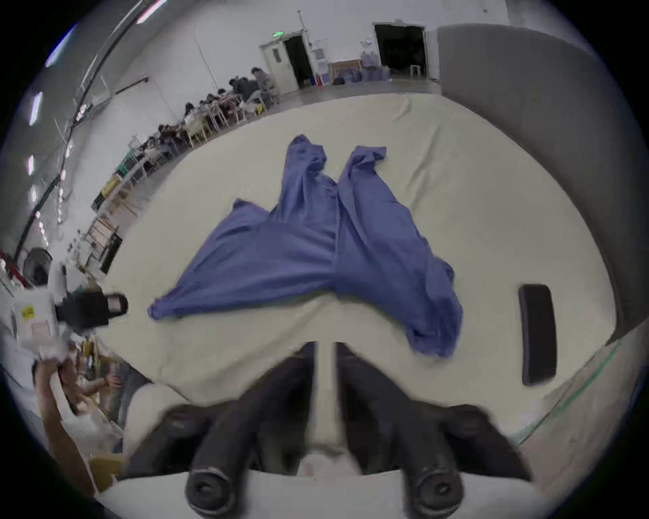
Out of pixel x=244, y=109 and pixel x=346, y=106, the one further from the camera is pixel x=244, y=109.
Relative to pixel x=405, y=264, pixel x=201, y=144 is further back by 344.2 centimetres.
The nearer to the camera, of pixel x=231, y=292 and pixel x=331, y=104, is pixel x=231, y=292.
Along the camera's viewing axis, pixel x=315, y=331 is 24.1 centimetres out.
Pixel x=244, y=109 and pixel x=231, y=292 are 501.7 centimetres apart.
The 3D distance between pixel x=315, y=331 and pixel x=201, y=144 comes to 555.3 centimetres.
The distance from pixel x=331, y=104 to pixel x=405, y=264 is 107.9 centimetres.
